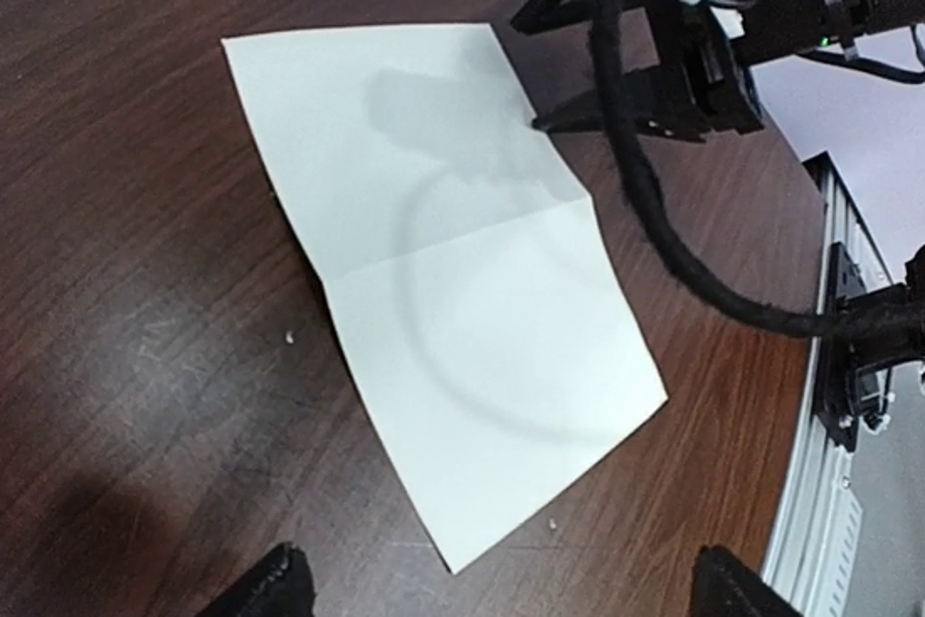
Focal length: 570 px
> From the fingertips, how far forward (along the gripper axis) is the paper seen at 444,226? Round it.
About 14 cm
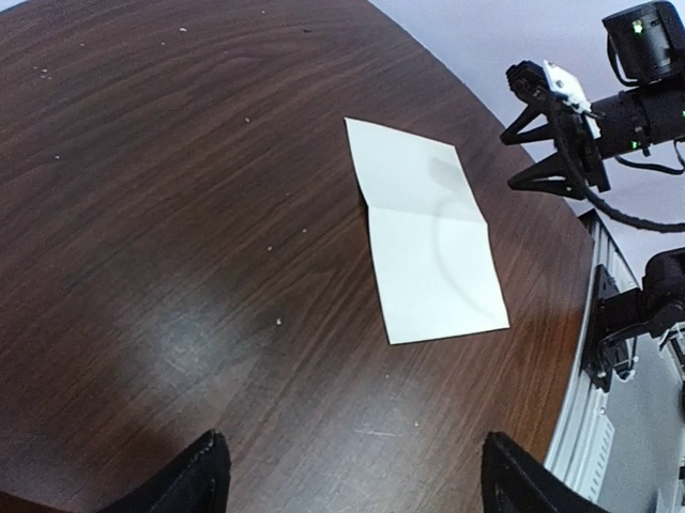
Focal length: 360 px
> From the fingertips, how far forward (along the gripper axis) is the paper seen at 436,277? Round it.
About 20 cm
